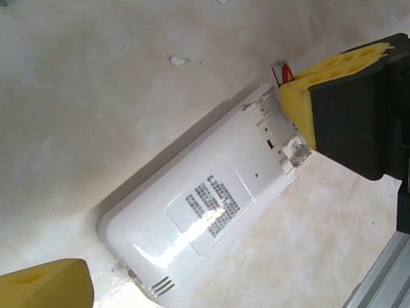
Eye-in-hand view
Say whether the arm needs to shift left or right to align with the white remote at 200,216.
For the white remote at 200,216, it's left.
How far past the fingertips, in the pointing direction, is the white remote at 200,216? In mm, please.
That'd be 83 mm.
